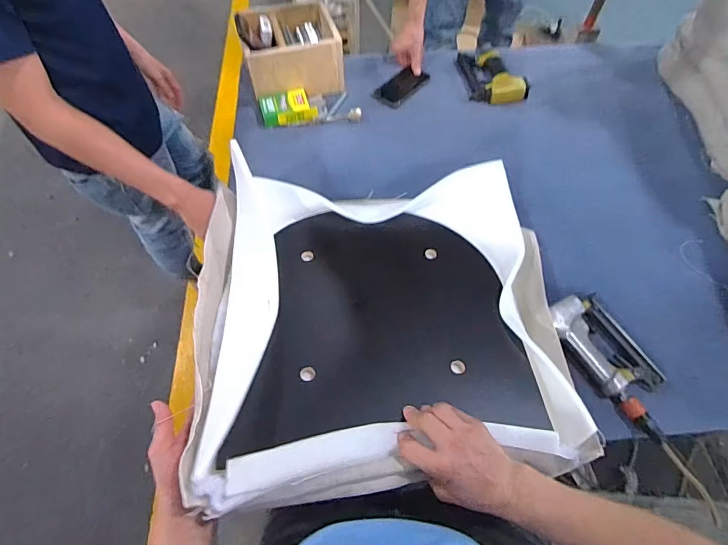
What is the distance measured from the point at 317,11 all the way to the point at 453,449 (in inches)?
41.30

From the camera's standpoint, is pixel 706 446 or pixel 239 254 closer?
pixel 239 254

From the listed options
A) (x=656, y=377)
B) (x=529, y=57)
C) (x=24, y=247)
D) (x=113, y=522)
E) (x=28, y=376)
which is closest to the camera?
(x=656, y=377)

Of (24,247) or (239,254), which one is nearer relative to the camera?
(239,254)

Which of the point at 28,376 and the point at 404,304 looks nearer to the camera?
the point at 404,304

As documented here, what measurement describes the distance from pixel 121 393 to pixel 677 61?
6.521ft

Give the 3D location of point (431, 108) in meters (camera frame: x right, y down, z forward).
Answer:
(0.165, -0.401, 1.025)

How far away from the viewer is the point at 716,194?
88.4 cm

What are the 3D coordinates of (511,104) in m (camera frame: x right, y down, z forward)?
(0.361, -0.413, 1.030)

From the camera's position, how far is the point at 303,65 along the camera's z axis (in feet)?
3.262

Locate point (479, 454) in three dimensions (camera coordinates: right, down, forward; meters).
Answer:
(0.132, 0.210, 0.484)

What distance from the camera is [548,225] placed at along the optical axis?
2.902 ft

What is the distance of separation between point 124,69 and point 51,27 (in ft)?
0.544

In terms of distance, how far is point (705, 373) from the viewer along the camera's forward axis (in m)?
0.722

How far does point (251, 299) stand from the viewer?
0.670m

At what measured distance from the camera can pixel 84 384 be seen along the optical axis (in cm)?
152.0

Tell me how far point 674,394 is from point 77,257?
2.047 m

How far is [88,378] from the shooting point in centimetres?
153.2

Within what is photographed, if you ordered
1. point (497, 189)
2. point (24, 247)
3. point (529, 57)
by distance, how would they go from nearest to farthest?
point (497, 189)
point (529, 57)
point (24, 247)

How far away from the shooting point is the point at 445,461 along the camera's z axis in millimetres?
482

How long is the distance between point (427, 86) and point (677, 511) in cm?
144.4

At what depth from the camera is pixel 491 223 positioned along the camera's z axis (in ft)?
2.663

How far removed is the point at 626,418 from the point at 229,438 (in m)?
0.607
